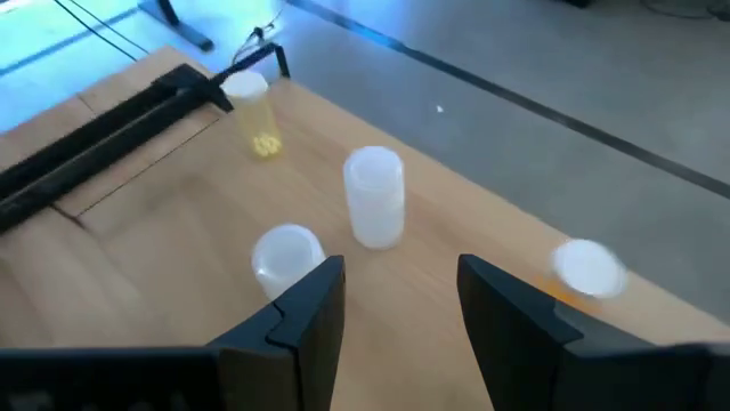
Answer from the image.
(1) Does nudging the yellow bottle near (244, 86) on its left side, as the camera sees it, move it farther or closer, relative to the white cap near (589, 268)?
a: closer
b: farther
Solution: a
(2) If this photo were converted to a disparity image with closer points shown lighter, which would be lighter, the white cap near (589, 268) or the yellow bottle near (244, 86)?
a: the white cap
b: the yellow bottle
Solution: a
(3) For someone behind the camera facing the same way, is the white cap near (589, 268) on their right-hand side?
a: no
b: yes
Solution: b
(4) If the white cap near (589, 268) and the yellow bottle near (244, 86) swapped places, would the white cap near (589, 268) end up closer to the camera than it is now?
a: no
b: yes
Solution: a
